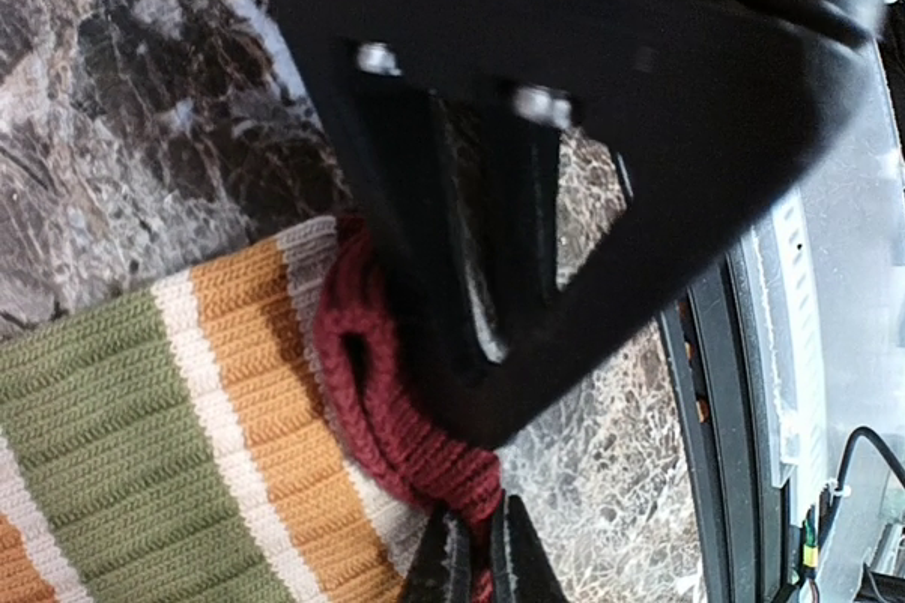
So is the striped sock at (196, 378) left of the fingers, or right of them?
To bring the tool in line with the striped sock at (196, 378), nudge it left.

